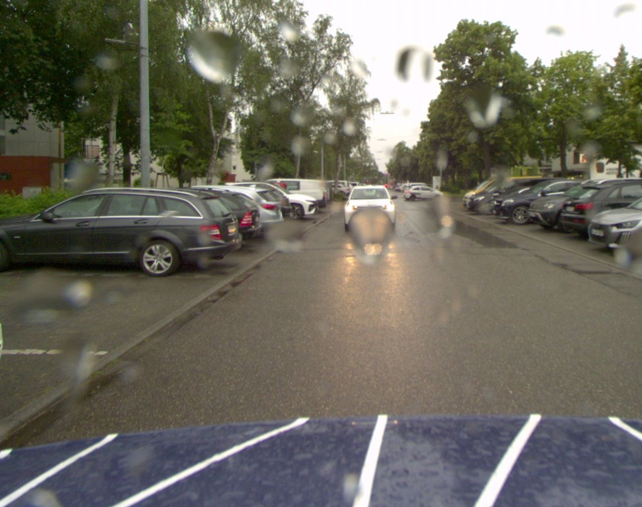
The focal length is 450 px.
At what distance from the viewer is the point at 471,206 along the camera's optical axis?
2220cm

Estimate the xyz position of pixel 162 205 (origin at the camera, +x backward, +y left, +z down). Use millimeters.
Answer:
(-8047, 2581, -857)

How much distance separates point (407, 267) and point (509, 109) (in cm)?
2345

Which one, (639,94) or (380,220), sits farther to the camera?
(639,94)

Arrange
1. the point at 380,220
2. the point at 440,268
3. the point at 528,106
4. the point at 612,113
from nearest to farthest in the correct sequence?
the point at 440,268 → the point at 380,220 → the point at 612,113 → the point at 528,106

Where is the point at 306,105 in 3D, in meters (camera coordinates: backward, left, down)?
(-35.44, 0.90, -11.85)

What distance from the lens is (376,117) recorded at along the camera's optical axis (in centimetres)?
4579

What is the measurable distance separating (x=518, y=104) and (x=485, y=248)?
22.3 metres

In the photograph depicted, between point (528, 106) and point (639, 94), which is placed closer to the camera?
point (639, 94)

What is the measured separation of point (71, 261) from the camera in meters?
8.10

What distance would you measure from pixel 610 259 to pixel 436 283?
501 cm

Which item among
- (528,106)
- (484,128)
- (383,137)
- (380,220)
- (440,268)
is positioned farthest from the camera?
(383,137)

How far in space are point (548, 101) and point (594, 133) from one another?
25.7ft

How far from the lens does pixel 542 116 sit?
28505 millimetres

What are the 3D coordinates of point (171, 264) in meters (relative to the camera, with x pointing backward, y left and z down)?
(-7.91, 2.34, 0.13)

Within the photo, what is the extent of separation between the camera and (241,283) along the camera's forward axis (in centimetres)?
837

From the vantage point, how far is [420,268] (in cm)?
891

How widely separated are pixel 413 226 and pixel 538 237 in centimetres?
495

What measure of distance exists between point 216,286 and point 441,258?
4.80 m

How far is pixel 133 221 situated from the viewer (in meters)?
8.07

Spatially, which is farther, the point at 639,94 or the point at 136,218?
the point at 639,94

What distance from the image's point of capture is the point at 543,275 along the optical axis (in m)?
8.14

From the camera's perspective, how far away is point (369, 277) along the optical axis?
325 inches
